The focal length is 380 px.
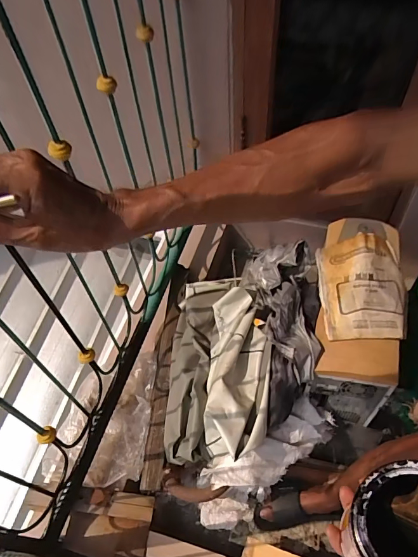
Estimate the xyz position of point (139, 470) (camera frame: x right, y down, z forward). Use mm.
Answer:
(-189, 520, 946)

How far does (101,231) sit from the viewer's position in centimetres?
34.3

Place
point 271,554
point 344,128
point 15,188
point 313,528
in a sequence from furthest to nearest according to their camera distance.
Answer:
point 313,528
point 271,554
point 344,128
point 15,188

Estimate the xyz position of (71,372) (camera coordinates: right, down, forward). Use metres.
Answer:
(-0.582, 0.409, 1.582)

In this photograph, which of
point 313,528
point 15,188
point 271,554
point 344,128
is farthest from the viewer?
point 313,528

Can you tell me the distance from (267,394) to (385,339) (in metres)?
0.29

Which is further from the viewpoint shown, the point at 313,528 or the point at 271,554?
the point at 313,528

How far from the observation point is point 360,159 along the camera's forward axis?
35.3 cm

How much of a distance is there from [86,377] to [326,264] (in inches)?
29.94

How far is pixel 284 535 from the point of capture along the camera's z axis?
3.063 ft

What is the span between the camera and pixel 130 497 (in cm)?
90.8

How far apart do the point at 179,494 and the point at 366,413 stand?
1.716 feet

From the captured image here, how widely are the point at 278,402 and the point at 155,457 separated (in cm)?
40.1

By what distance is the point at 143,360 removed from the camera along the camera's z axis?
1.18m

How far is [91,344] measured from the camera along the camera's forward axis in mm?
1148

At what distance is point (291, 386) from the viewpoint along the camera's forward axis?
2.684 feet

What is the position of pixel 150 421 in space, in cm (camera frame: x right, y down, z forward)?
(-16.7, 41.3, 103.3)

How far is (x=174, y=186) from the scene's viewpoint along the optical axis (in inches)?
14.18

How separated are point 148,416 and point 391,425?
0.73 metres

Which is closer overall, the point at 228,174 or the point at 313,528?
the point at 228,174

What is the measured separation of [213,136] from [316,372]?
3.094 feet

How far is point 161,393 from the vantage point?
109.6 centimetres
